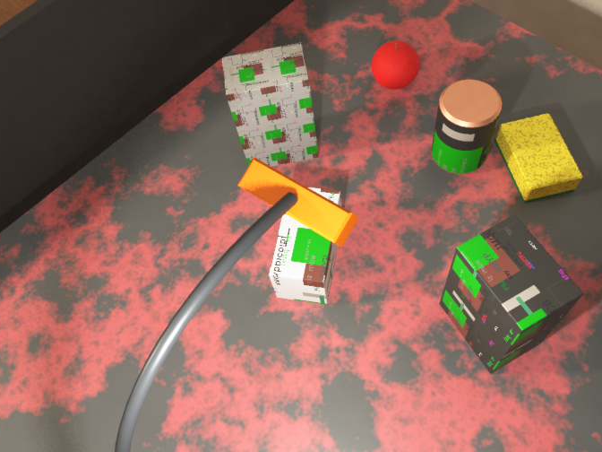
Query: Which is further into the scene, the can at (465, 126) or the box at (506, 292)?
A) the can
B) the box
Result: A
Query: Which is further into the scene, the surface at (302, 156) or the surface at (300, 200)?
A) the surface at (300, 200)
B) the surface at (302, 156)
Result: B
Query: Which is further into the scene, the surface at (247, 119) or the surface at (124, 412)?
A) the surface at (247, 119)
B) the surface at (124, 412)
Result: A
